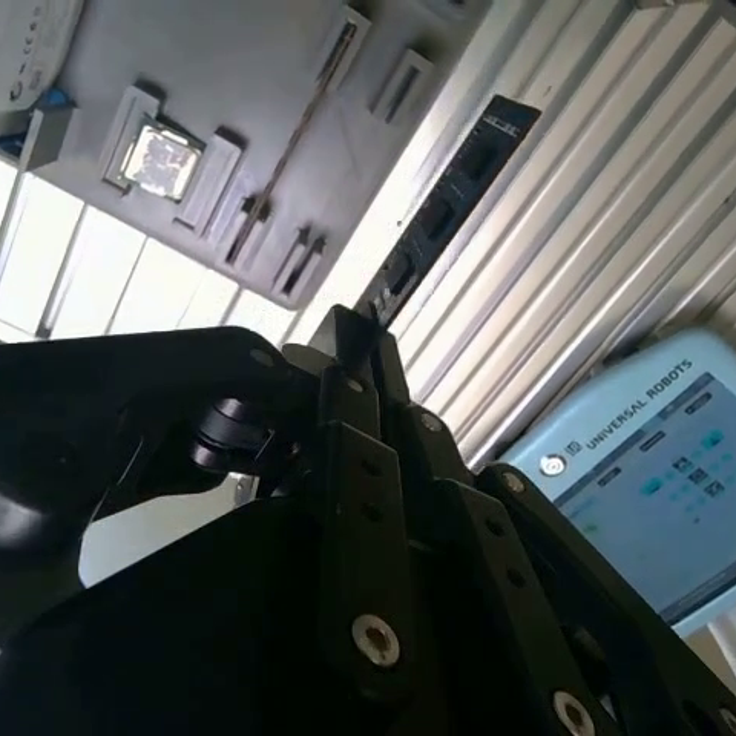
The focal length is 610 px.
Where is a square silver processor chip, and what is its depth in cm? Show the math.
Pixel: (160, 161)
Edges: (132, 147), (192, 177)
Size in pixels = √((192 - 132)² + (177 - 147)²) = 67 px
Real size ≈ 3.4 cm
Distance = focal length × real size / size in pixels = 610 × 3.4 / 67 = 31.0 cm
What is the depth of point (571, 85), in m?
0.319
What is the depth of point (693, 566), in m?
0.437
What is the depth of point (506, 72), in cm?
31.7
